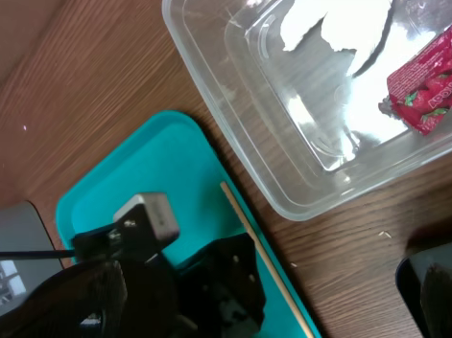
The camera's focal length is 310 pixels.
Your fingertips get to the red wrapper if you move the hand 10.9 centimetres right, 3.3 centimetres up and 14.9 centimetres forward.
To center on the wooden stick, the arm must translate right.
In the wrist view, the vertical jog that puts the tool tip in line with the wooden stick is 19.8 centimetres down.
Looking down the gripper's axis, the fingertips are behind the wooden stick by 16.3 centimetres.
